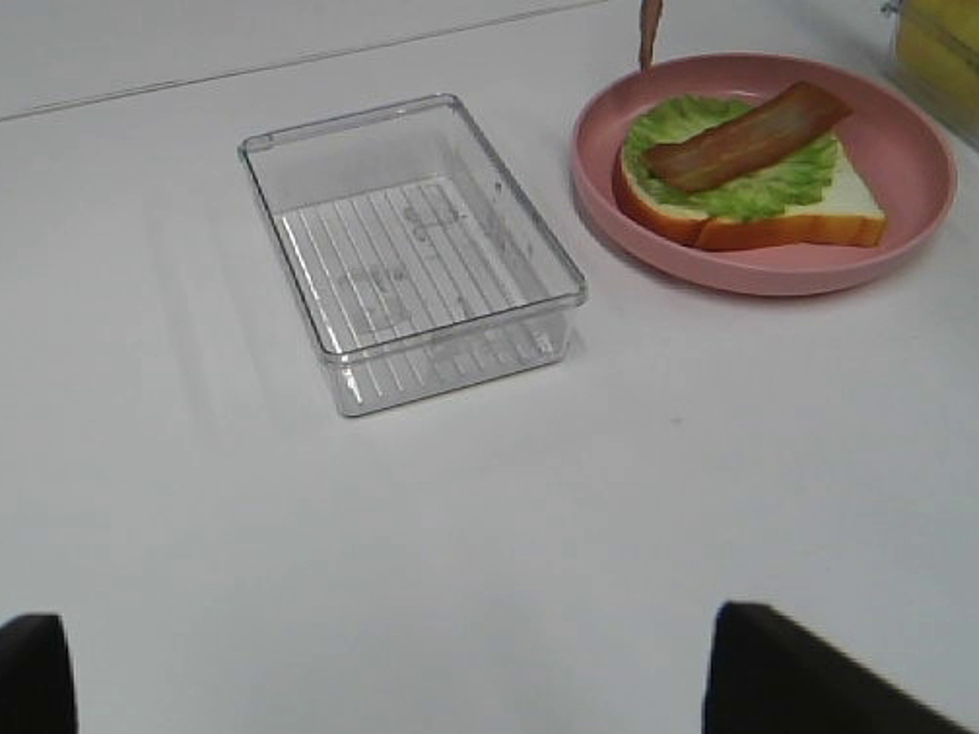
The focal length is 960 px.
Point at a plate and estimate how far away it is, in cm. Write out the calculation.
Pixel: (898, 150)
Edges: (573, 173), (954, 173)
Size in the image = 954 - 573 = 381 px
True size ~ 20.4 cm
Distance from the camera = focal length * true size / size in the image = 960 * 20.4 / 381 = 51.4 cm
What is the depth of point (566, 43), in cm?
69.9
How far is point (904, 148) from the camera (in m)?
0.56
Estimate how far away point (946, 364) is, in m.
0.48
